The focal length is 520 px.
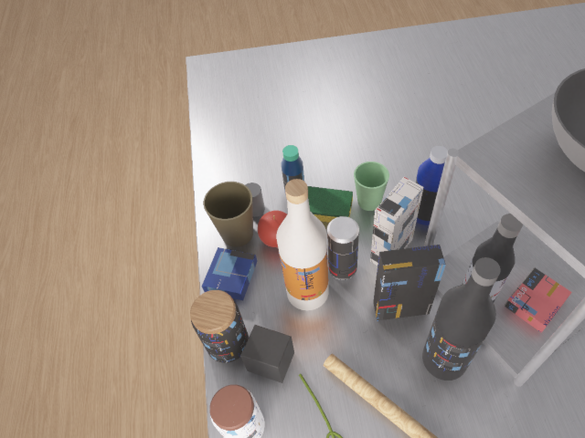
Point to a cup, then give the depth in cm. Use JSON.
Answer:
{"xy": [228, 206], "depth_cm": 99.8}

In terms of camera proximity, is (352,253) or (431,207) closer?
(352,253)

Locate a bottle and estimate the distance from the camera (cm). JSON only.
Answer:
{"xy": [462, 323], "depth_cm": 66.4}

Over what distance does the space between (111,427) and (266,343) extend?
1.018m

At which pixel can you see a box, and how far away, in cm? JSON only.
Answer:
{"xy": [396, 218], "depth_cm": 81.3}

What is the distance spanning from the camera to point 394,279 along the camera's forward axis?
771 millimetres

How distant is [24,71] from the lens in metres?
2.598

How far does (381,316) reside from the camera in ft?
2.873

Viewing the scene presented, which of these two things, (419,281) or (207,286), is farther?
(207,286)

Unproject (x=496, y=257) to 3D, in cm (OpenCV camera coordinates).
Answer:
(29.9, 5.7, 73.7)

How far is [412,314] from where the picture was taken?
2.895 feet

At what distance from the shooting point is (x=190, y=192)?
2084mm

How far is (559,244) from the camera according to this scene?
57.0cm

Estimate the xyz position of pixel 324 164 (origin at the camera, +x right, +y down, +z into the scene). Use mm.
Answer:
(68, -117, 1106)

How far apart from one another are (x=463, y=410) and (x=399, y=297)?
20.1 centimetres

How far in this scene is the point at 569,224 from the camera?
583 millimetres

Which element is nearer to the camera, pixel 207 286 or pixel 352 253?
pixel 352 253

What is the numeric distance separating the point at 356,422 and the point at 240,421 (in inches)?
7.89

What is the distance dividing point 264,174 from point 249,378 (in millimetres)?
434

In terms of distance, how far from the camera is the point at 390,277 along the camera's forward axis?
0.765 metres
